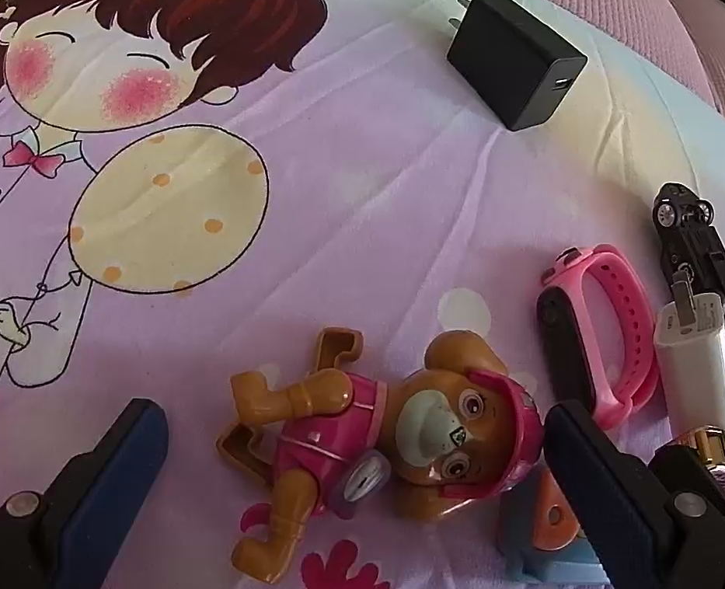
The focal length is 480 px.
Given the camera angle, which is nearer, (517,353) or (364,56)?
(517,353)

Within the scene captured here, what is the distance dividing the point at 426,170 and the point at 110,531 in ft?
0.487

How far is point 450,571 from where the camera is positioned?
116 mm

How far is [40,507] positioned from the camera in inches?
2.54

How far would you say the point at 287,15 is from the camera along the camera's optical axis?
182mm

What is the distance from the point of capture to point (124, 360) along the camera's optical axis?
117 millimetres

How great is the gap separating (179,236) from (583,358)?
0.427 ft

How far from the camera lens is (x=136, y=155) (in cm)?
14.3

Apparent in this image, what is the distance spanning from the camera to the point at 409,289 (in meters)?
0.148

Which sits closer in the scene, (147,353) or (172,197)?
(147,353)

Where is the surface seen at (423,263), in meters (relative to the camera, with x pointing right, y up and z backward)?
(0.020, 0.010, -0.153)

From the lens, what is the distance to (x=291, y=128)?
0.523ft

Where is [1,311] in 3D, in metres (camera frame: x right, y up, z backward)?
(-0.105, -0.006, -0.111)

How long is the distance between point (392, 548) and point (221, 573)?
0.045 m

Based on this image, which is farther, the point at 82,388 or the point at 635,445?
the point at 635,445

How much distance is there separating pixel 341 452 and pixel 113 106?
14.1 centimetres

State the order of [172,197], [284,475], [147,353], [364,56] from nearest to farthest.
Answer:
[284,475]
[147,353]
[172,197]
[364,56]

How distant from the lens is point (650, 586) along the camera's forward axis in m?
0.059

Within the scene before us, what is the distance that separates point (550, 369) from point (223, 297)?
0.353ft

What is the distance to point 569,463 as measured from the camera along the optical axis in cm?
9.7

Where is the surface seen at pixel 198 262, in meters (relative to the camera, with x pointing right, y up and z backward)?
(-0.049, 0.009, -0.136)

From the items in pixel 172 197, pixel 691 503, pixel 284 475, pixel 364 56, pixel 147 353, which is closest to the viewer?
pixel 691 503

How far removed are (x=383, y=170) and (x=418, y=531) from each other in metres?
0.117
